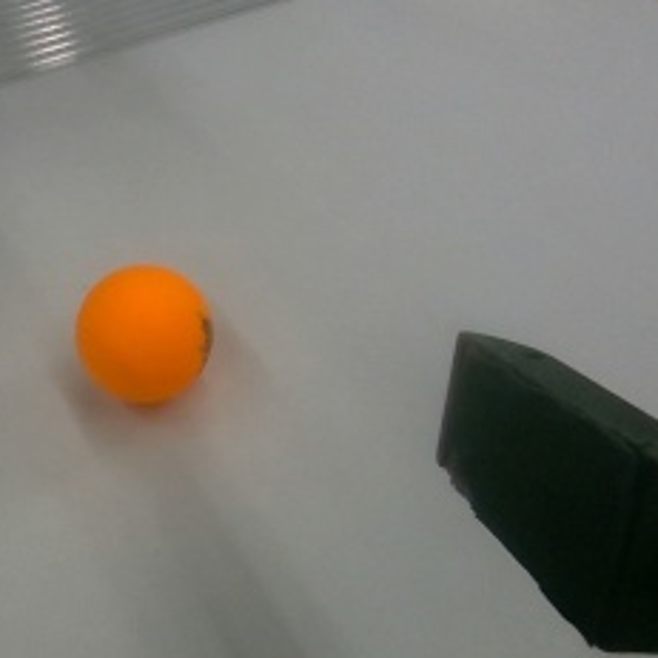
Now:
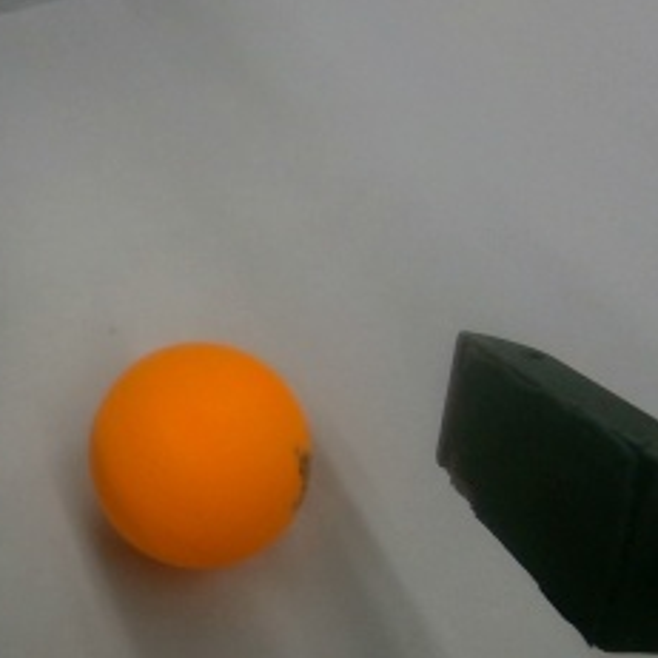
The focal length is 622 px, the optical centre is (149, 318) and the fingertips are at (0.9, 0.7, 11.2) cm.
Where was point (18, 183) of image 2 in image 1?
[13, 206]
